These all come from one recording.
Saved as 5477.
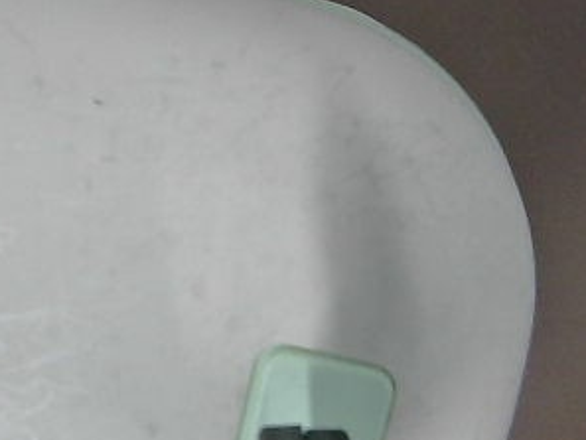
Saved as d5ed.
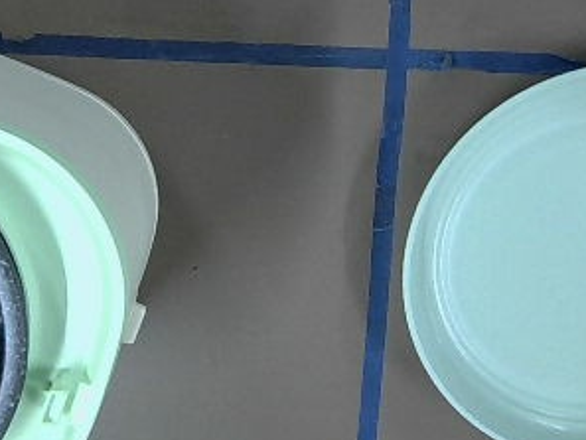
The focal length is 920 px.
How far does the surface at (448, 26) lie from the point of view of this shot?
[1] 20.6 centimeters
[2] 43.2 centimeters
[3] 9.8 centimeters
[2] 43.2 centimeters
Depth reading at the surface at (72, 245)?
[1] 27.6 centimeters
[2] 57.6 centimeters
[1] 27.6 centimeters
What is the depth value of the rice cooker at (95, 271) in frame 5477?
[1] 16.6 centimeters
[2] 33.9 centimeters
[1] 16.6 centimeters
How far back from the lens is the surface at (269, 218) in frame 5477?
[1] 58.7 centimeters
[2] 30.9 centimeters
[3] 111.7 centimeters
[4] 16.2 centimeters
[4] 16.2 centimeters
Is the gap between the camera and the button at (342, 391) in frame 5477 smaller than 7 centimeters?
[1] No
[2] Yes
[1] No
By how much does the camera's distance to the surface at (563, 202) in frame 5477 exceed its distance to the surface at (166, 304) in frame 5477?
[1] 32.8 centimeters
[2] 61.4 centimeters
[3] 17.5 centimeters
[3] 17.5 centimeters
